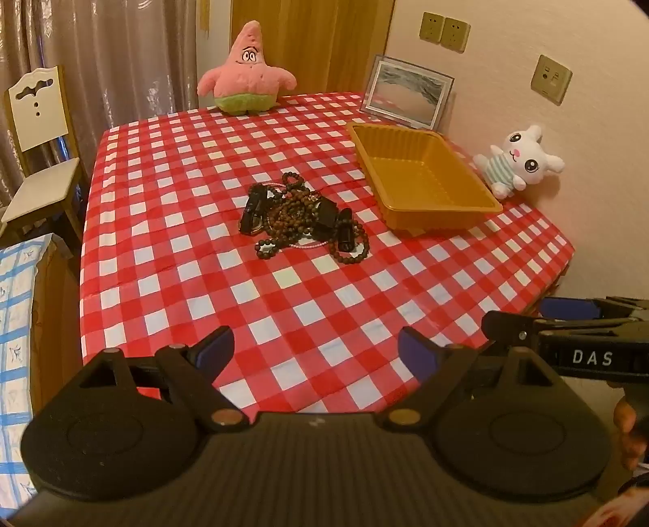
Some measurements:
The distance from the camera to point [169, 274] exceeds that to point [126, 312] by 45 mm.
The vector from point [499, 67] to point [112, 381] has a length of 808 mm.
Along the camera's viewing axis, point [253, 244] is 387 mm out.
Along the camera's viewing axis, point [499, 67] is 503 mm out.
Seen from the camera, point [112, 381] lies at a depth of 72 mm.
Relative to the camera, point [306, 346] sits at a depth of 297 mm.
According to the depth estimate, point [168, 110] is 1335 mm from the camera.
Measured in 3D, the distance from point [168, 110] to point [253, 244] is 1406 mm.
